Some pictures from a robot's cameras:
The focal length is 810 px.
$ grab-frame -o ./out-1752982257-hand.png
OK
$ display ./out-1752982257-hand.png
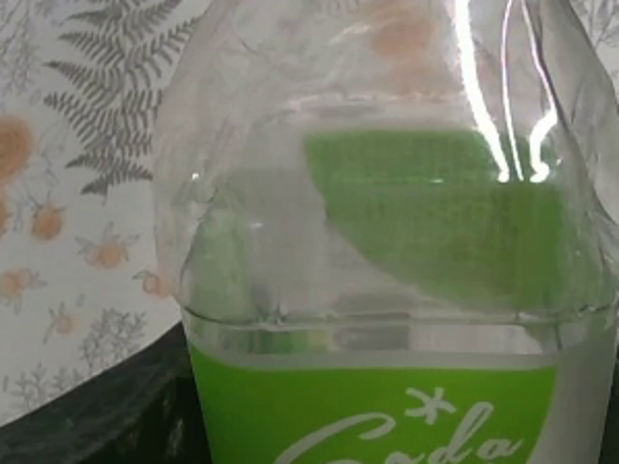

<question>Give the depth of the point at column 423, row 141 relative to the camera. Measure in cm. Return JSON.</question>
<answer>{"value_cm": 7.9}</answer>
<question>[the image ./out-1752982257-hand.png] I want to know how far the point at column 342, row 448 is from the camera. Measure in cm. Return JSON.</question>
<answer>{"value_cm": 9.1}</answer>
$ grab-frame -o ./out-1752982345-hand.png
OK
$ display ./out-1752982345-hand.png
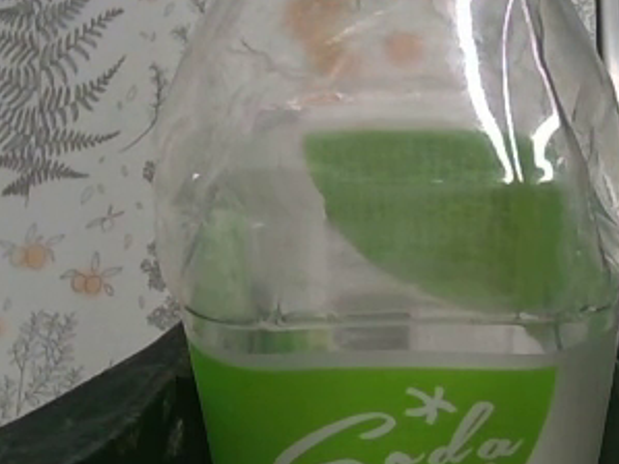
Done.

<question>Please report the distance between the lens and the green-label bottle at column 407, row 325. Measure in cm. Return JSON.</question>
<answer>{"value_cm": 8.3}</answer>
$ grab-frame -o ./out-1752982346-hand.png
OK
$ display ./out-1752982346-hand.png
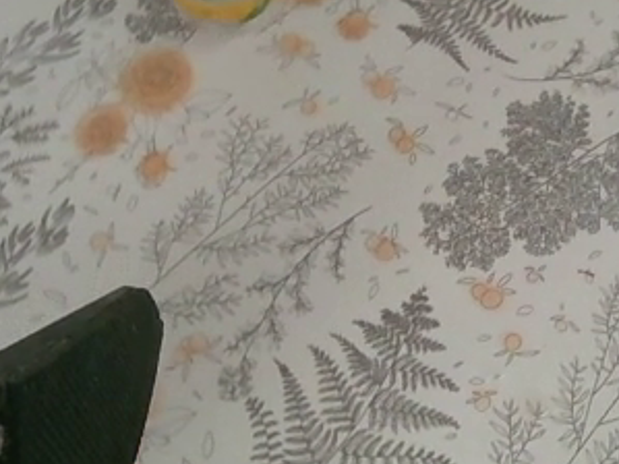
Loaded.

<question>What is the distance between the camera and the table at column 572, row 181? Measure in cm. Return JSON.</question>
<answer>{"value_cm": 42.6}</answer>
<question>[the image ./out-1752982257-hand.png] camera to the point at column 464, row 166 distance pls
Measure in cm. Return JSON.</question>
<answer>{"value_cm": 7.9}</answer>
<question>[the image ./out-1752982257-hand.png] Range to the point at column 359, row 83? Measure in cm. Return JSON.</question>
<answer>{"value_cm": 8.1}</answer>
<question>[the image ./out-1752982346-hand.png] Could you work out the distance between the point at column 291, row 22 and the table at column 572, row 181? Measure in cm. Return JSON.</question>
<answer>{"value_cm": 18.6}</answer>
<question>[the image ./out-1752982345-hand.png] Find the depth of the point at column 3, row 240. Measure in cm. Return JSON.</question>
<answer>{"value_cm": 44.8}</answer>
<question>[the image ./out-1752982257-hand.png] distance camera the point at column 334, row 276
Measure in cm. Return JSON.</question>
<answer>{"value_cm": 8.3}</answer>
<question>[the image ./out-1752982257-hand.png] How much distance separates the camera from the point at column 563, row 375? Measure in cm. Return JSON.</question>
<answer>{"value_cm": 8.6}</answer>
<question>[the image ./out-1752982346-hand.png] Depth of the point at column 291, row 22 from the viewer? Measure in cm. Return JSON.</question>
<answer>{"value_cm": 47.3}</answer>
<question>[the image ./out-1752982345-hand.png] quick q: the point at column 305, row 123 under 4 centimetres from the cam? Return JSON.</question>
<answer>{"value": false}</answer>
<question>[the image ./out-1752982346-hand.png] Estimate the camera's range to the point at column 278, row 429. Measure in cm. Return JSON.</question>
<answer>{"value_cm": 40.0}</answer>
